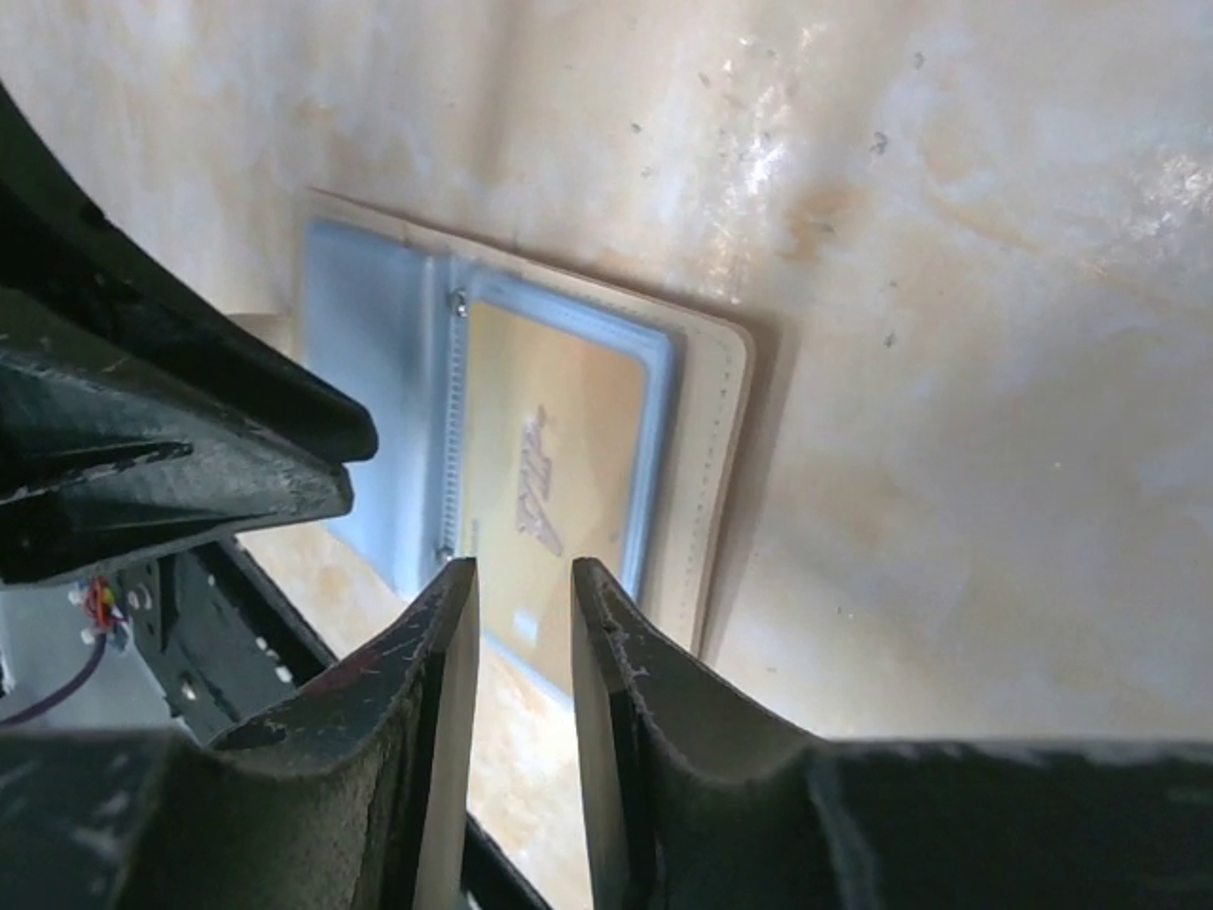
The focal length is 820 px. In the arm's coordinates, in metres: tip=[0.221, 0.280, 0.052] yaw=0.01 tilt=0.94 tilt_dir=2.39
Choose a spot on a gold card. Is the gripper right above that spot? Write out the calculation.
Gold card: pixel (554, 387)
Where the gripper would land: (636, 528)
Gap right in the image ~ -0.023 m
Gap up in the image ~ 0.026 m
Image right, in the arm's axes = (cos(yaw), sin(yaw)) = (cos(0.01), sin(0.01)) = (1.000, 0.010)
Image up, in the arm's axes = (-sin(yaw), cos(yaw)) = (-0.010, 1.000)
Move = gap right * image right + gap up * image up = -0.023 * (1.000, 0.010) + 0.026 * (-0.010, 1.000) = (-0.023, 0.026) m
Target = tip + move = (0.221, 0.280) + (-0.023, 0.026) = (0.198, 0.306) m
Distance to move = sqrt((-0.023)**2 + 0.026**2) = 0.035 m
Lined up (within 0.02 m)? 0.035 >= 0.02, so no
